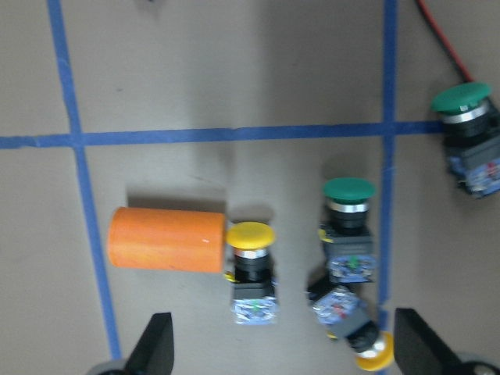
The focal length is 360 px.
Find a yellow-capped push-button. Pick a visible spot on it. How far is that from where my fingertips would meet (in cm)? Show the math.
Where the fingertips would meet: at (280, 318), depth ≈ 16.0 cm
Yellow-capped push-button: at (248, 234), depth ≈ 27.6 cm
Ahead = object depth - fingertip depth = 27.6 - 16.0 = 11.6 cm
Right of the fingertips ≈ -1.5 cm
Down from the fingertips ≈ -2.3 cm
Straight-line distance = √(ahead² + right² + down²) = √(11.6² + (-1.5)² + (-2.3)²) = 11.9 cm
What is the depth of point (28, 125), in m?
0.277
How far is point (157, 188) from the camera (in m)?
0.290
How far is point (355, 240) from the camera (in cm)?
27.2
